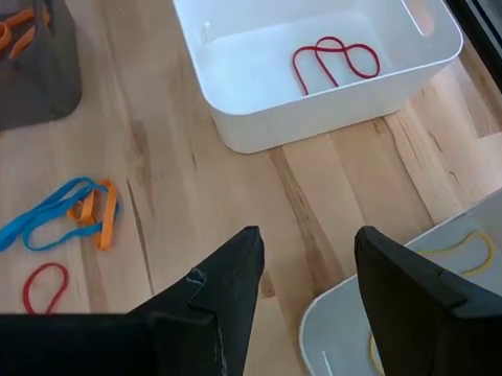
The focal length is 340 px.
**Question:** What's the fingertip-to-target distance if the target is the white basket at pixel <245, 34>? [centimetres]
**Answer:** 27.8 cm

**Question:** How far to the left or right of where the gripper is pointing is the dark translucent basket at pixel <15, 93>? [centimetres]
**Answer:** 20.5 cm left

**Question:** Robot, how far forward along the gripper's axis is the dark translucent basket at pixel <15, 93> from your fingertips? [centimetres]
**Answer:** 15.6 cm

**Question:** Determine the vertical component, in the gripper camera image, of the dark translucent basket at pixel <15, 93>'s offset from the gripper's pointing line. [centimetres]
**Answer:** 3.3 cm up

